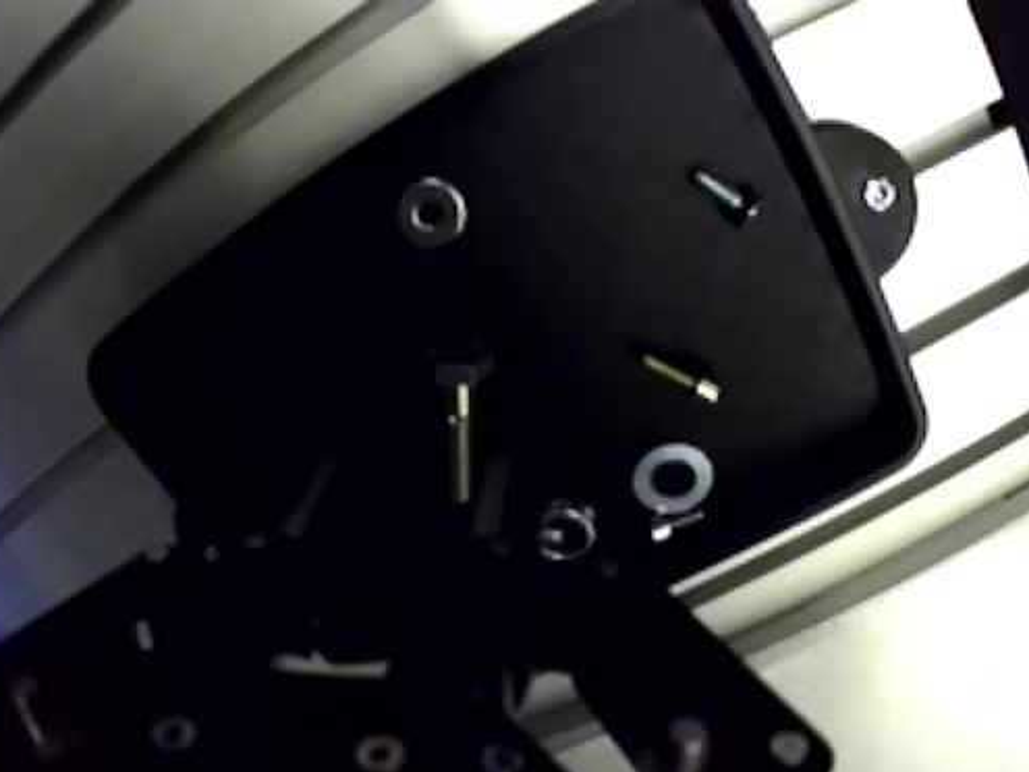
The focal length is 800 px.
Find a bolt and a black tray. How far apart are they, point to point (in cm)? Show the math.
Bolt: pixel (735, 198), depth: about 18.5 cm
Black tray: pixel (260, 378), depth: about 21.4 cm
Offset across the image: about 13.4 cm
Depth offset = 21.4 - 18.5 = 2.9 cm
Straight-line distance = sqrt(offset across the image^2 + depth offset^2) = sqrt(13.4^2 + 2.9^2) = 13.7 cm
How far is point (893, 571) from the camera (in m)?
0.25
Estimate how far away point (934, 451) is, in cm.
23.4
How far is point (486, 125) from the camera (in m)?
0.18
